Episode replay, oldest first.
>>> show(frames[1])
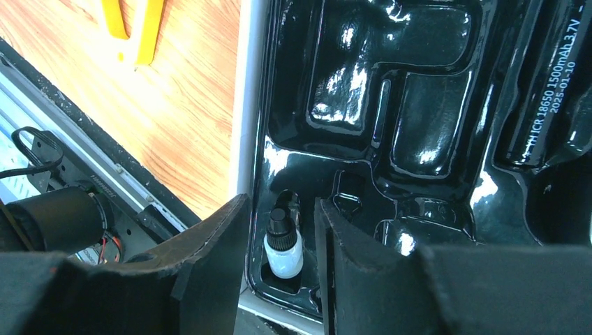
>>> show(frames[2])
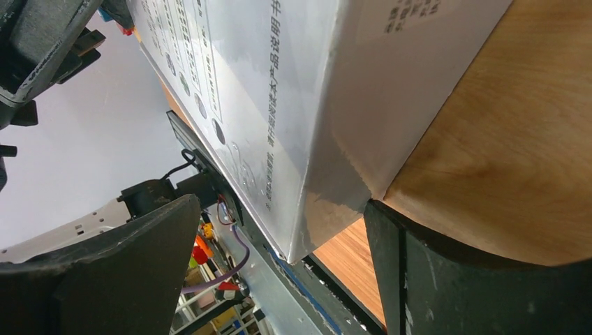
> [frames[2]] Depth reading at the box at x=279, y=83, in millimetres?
79
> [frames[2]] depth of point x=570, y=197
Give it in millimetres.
85
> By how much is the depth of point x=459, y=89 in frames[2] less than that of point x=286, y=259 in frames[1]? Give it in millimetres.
69
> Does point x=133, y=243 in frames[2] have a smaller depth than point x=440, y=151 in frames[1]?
Yes
